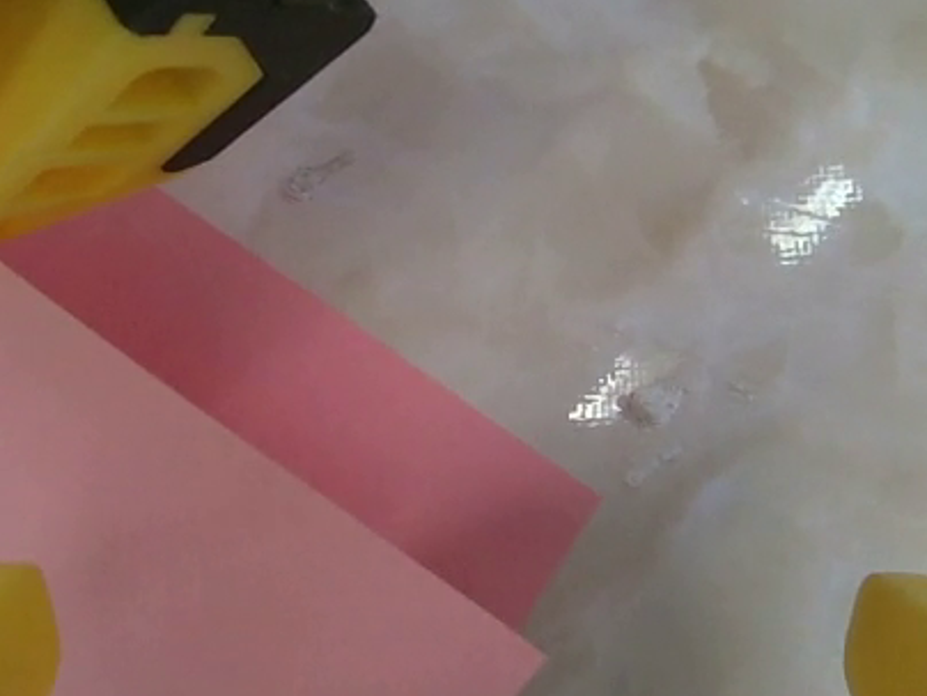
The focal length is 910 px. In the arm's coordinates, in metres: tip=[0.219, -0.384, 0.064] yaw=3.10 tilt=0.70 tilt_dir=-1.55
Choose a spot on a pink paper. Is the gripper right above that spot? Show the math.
Pink paper: pixel (267, 671)
Going straight down, the gripper lands at: (466, 578)
Gap right in the image ≈ -0.021 m
Gap up in the image ≈ -0.008 m
Image right, in the arm's axes = (cos(yaw), sin(yaw)) = (cos(3.10), sin(3.10)) = (-0.999, 0.042)
Image up, in the arm's axes = (-sin(yaw), cos(yaw)) = (-0.042, -0.999)
Move = gap right × image right + gap up × image up = -0.021 × (-0.999, 0.042) + (-0.008) × (-0.042, -0.999) = (0.021, 0.007) m
Goal = tip + move = (0.219, -0.384) + (0.021, 0.007) = (0.240, -0.377) m
Length of the move = √(0.021² + 0.007²) = 0.022 m
Lined up (within 0.02 m)? 0.022 ≥ 0.02, so no
